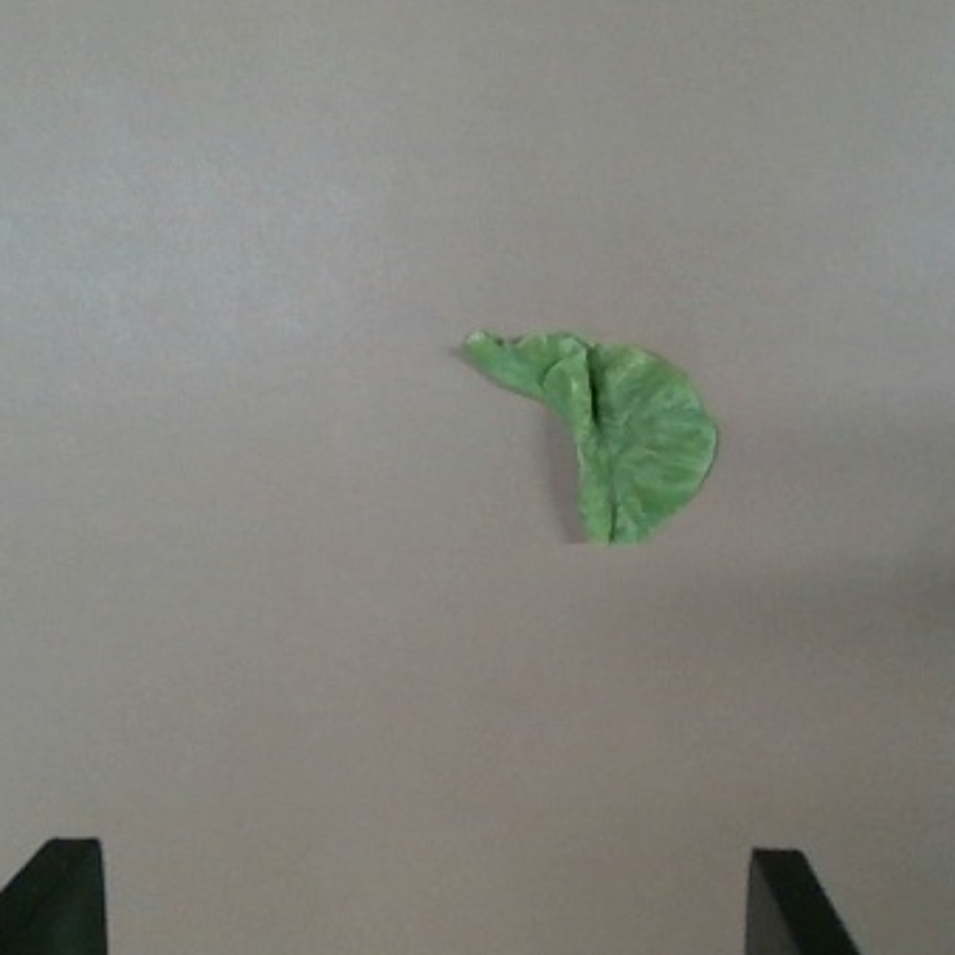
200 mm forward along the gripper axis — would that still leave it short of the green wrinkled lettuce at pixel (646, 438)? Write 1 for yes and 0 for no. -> 1
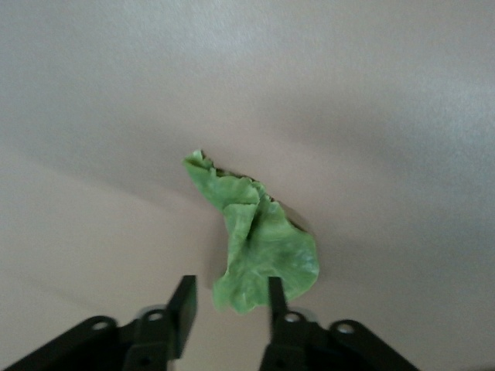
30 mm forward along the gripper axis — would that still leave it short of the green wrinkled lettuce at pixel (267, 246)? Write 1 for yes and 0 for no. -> 1
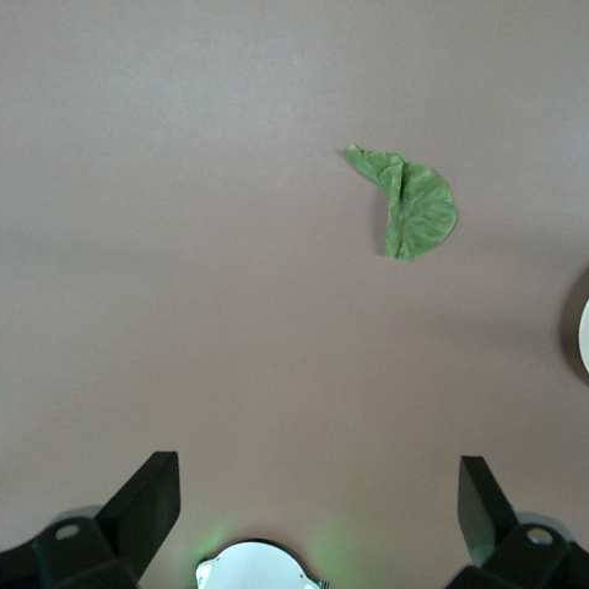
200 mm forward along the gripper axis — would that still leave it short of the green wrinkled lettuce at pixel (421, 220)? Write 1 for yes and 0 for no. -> 1
